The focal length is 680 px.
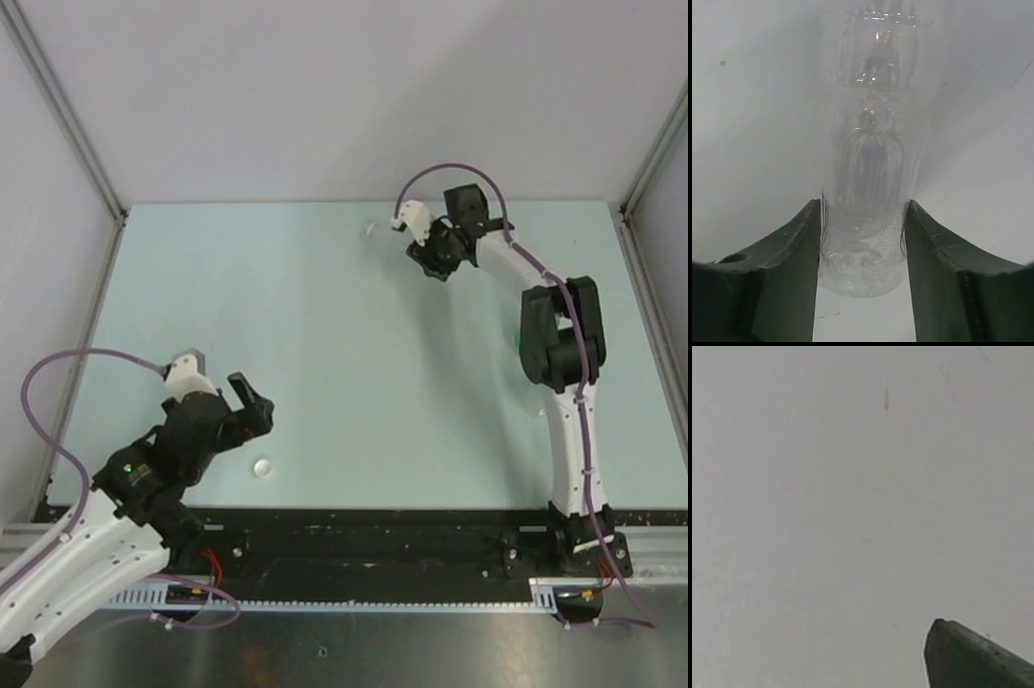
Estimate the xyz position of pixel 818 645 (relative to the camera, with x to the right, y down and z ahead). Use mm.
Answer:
(-19, 55, 287)

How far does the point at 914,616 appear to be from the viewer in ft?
1.042

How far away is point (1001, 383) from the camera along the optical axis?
0.363 meters

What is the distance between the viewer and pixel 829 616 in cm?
29.2

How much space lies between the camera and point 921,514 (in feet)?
1.068

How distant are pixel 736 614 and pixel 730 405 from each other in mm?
86

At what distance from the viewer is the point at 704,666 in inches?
10.10

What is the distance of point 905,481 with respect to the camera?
323 mm

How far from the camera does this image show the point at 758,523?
0.909 feet

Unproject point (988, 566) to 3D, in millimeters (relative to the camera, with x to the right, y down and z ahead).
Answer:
(60, 25, 346)

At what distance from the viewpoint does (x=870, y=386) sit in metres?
0.317

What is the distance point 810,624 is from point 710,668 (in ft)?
0.159

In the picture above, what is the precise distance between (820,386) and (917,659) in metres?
0.131

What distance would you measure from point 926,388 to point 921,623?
0.111 metres

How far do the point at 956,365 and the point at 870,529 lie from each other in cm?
9.7

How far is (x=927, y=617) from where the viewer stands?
322 millimetres

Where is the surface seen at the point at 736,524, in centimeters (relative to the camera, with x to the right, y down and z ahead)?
(-5.2, 0.3, 27.1)
